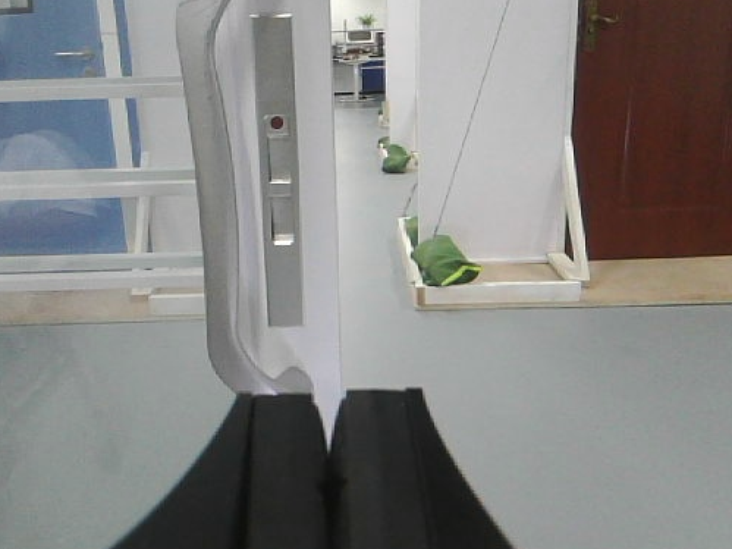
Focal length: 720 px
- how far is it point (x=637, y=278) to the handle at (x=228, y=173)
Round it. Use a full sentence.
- In the real scene, point (x=637, y=278) and the handle at (x=228, y=173) are separated by 2.8 m, point to point.
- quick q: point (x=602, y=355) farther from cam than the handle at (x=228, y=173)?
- yes
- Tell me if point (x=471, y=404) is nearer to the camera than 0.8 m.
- no
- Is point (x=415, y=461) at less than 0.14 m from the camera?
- yes
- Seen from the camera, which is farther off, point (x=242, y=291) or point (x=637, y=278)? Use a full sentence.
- Of point (x=242, y=291) and point (x=637, y=278), the one with the larger depth is point (x=637, y=278).
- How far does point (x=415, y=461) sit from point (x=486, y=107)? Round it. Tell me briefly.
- The estimated distance from point (x=415, y=461) to point (x=486, y=107) is 3.0 m.
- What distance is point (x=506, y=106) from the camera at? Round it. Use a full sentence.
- From the viewpoint of this photo, point (x=506, y=106) is 3.0 m away.
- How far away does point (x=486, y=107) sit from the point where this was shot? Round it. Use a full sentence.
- From where the picture was taken, point (x=486, y=107) is about 3.0 m away.
